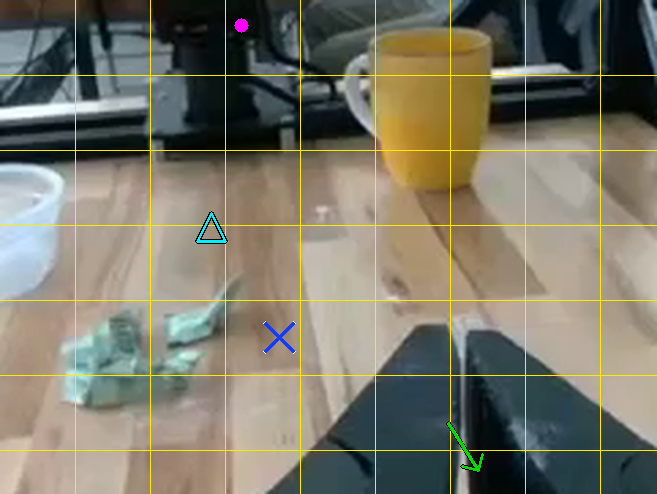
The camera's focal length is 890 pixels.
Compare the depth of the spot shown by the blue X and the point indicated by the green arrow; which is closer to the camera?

The point indicated by the green arrow

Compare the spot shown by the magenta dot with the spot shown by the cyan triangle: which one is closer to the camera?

The spot shown by the cyan triangle

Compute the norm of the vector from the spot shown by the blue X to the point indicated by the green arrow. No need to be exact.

0.38 m

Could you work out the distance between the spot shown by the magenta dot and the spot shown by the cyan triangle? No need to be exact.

0.20 m

